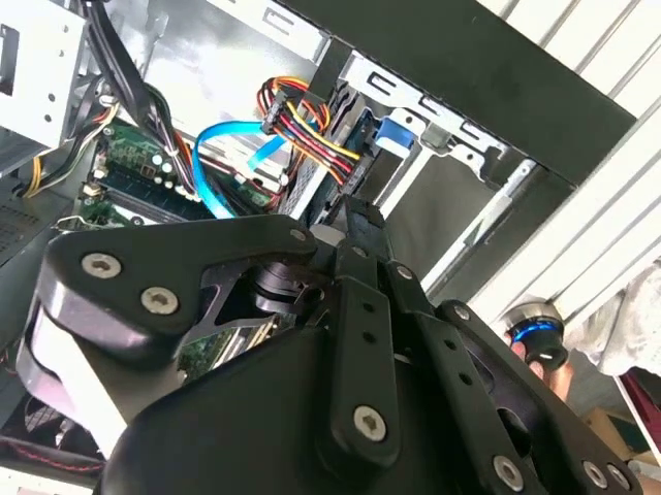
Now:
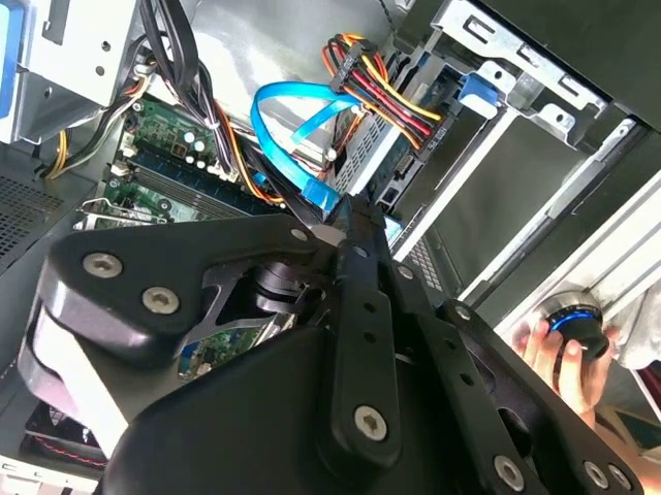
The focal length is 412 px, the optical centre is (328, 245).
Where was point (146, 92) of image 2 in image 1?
[115, 117]
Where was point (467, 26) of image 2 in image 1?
[370, 81]
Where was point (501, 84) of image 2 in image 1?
[412, 127]
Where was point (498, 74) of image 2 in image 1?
[408, 119]
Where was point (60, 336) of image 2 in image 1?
on the gripper
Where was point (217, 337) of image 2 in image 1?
[193, 345]
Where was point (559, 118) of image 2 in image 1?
[469, 156]
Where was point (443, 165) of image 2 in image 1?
[369, 197]
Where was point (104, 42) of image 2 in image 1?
[50, 94]
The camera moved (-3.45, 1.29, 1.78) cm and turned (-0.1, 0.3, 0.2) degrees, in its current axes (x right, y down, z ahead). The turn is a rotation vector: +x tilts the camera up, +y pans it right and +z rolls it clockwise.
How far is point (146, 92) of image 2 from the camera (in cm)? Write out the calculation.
Match in image 1: (115, 117)
Lens distortion: small
Without the rotation = (115, 117) rotated by (0.1, -0.3, -0.2) degrees = (112, 117)
Parallax in x = 112 - 146 = -34 px
Pixels from centre = 112 - 328 = -216 px
Depth = (focal length * move right - pixels from centre * move ahead) / parallax = (412 * (-3.45) - (-216) * 1.78) / (-34) = (-1421.4 - (-384.48)) / (-34) = -1036.92 / (-34) = 30.5 cm
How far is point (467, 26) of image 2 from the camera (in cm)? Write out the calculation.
Match in image 1: (370, 81)
Lens distortion: small
Without the rotation = (370, 81) rotated by (0.1, -0.3, -0.2) degrees = (367, 80)
Parallax in x = 367 - 467 = -100 px
Pixels from centre = 367 - 328 = 39 px
Depth = (focal length * move right - pixels from centre * move ahead) / parallax = (412 * (-3.45) - 39 * 1.78) / (-100) = (-1421.4 - 69.42) / (-100) = -1490.82 / (-100) = 14.9 cm
